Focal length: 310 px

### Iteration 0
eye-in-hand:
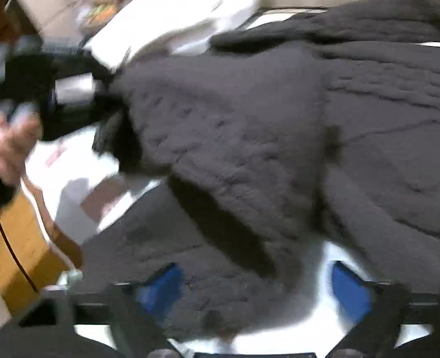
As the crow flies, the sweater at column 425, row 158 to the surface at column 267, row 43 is 26.1 centimeters.
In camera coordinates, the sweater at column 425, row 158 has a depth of 19.6 centimeters.
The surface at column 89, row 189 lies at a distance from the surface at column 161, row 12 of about 34.6 centimeters.

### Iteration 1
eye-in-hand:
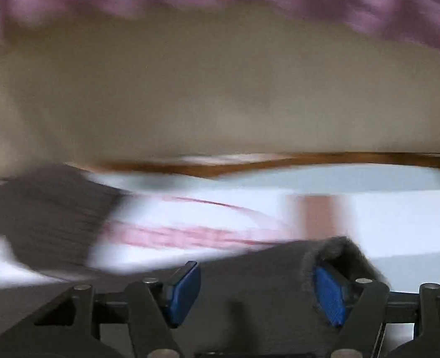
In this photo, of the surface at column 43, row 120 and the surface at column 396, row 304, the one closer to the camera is the surface at column 396, row 304.
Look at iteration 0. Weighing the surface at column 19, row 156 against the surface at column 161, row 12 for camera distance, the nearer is the surface at column 19, row 156.

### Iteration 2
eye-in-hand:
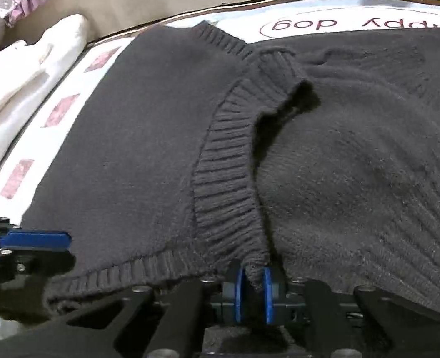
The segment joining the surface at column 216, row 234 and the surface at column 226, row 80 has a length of 13.7 centimeters.
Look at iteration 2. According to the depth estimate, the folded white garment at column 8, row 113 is 45.5 centimeters from the camera.
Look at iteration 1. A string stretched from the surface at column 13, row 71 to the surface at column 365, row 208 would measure 34.9 centimeters.
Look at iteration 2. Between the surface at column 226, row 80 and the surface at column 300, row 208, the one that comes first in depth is the surface at column 300, row 208.
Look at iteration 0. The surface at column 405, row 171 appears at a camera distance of 19.8 centimeters.
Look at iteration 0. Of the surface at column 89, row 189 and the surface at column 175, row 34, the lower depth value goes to the surface at column 89, row 189.
